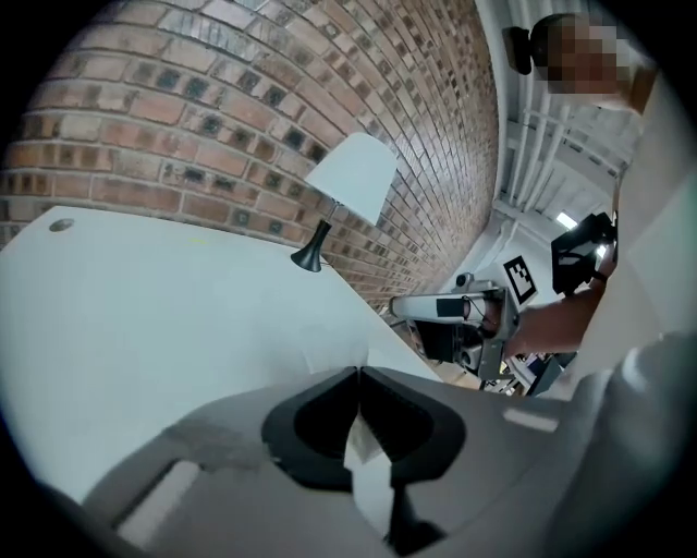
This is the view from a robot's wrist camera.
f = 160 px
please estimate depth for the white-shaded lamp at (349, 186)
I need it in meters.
0.315 m

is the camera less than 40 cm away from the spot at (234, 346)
Yes

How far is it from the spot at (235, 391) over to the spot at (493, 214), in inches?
138.7 in

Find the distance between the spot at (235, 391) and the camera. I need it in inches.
5.0 in

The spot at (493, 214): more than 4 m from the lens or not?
No

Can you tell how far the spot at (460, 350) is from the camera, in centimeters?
18.8 cm

